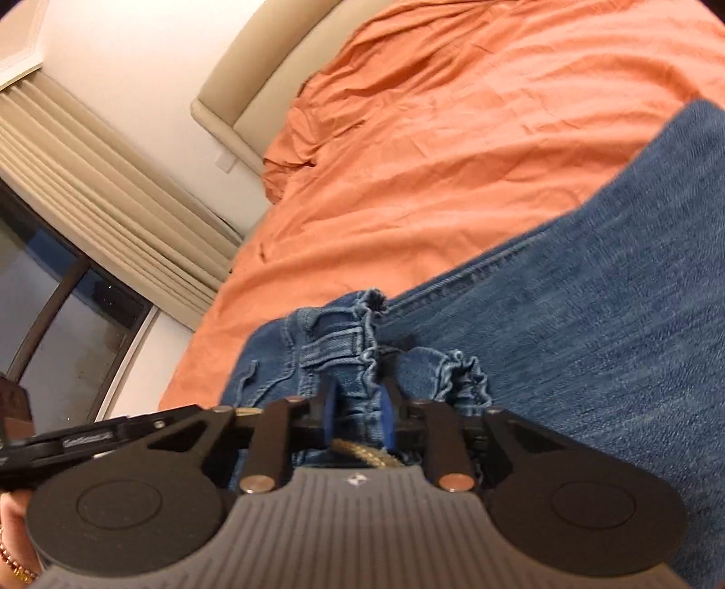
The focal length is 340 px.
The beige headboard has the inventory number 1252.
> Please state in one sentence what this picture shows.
The picture shows a black gripper in front of blue denim fabric lying on an orange-covered bed.
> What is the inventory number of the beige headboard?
The inventory number of the beige headboard is 1252.
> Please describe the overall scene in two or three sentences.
A tilted view shows a bed with a wrinkled orange cover and a beige headboard, with blue denim fabric spread across it. A black gripper with a grey central section occupies the foreground. Beige curtains and a dark-framed window are visible on the left, beside a white wall.
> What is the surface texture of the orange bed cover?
The orange bed cover is wrinkled and creased.
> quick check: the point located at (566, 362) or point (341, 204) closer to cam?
The point located at (566, 362).
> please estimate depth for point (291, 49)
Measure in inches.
37.4 inches.
